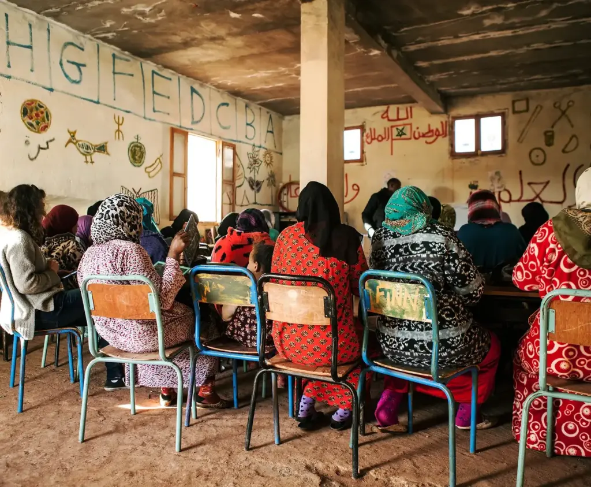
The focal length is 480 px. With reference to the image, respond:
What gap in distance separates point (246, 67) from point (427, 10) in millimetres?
2590

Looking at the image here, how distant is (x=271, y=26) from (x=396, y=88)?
3026 millimetres

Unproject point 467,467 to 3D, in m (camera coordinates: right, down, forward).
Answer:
(0.71, 0.92, 1.99)

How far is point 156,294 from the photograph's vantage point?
6.60 ft

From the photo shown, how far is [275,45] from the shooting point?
5625 millimetres

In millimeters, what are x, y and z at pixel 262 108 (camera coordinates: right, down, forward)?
(-589, -2429, 8719)

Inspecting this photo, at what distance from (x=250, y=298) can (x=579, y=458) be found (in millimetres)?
1564

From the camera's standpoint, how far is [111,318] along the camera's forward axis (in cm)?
226

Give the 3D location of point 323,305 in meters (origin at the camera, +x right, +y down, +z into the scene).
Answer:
(0.11, 0.24, 1.88)

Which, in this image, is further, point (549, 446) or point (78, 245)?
point (78, 245)

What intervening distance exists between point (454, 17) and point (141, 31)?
331cm

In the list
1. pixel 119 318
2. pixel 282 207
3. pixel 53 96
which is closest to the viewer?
pixel 119 318

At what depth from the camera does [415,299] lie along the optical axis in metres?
1.82

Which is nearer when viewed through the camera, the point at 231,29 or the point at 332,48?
the point at 332,48

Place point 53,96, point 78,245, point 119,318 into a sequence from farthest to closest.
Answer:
point 53,96 > point 78,245 > point 119,318

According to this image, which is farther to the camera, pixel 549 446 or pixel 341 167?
pixel 341 167

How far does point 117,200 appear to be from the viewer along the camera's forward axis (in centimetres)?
235

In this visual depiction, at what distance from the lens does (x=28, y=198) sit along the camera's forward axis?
2764mm

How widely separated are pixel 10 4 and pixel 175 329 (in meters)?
4.05

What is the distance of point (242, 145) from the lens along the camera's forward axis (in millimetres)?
8188

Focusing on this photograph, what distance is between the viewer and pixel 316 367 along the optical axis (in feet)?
6.68

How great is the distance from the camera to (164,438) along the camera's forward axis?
89.0 inches

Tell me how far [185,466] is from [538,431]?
5.04 feet
